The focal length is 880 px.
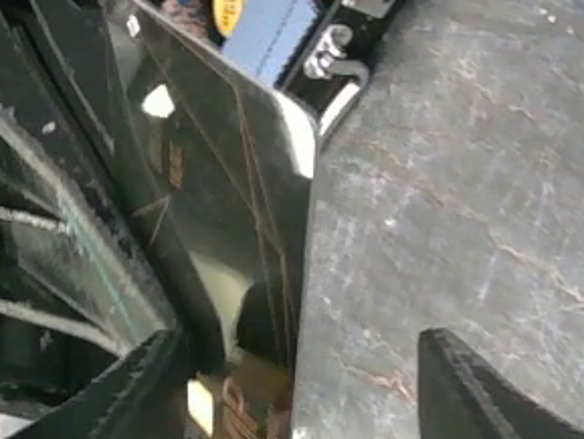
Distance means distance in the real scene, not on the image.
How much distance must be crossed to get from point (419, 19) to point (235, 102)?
0.35m

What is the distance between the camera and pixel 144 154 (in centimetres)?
15.8

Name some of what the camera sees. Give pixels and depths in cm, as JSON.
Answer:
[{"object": "thin credit card", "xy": [235, 211], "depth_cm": 13.7}]

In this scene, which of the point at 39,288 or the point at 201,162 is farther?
the point at 39,288

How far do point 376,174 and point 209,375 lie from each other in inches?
12.77

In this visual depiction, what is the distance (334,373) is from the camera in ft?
1.56

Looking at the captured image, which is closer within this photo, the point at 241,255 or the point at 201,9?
the point at 241,255

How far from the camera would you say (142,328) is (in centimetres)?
16.0

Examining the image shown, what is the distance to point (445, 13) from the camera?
1.464 ft

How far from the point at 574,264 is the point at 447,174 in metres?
0.09

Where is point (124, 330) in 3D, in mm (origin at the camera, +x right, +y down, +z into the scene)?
(-32, 21, 166)

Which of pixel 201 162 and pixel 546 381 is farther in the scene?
pixel 546 381

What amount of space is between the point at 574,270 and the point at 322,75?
18.9cm

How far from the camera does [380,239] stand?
461mm

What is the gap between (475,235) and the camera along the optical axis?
402 millimetres

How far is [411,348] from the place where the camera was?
42.7 centimetres

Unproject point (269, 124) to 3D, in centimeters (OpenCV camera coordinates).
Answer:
(-0.3, -1.3, 12.5)

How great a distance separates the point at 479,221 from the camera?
1.312ft
